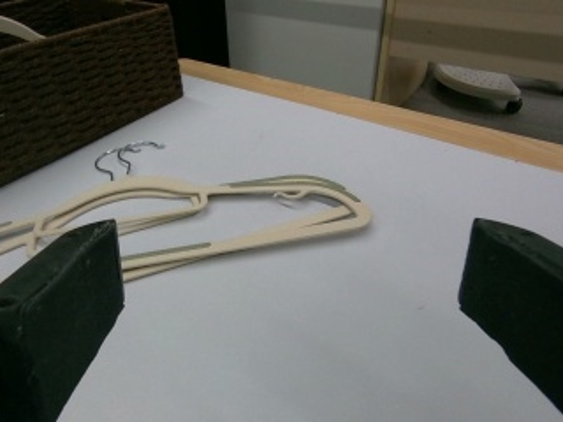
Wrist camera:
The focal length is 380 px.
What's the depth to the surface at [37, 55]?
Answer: Approximately 367 mm
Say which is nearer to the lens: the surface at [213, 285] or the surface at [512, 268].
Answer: The surface at [512, 268]
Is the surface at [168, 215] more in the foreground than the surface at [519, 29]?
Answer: Yes
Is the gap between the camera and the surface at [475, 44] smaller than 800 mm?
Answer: No
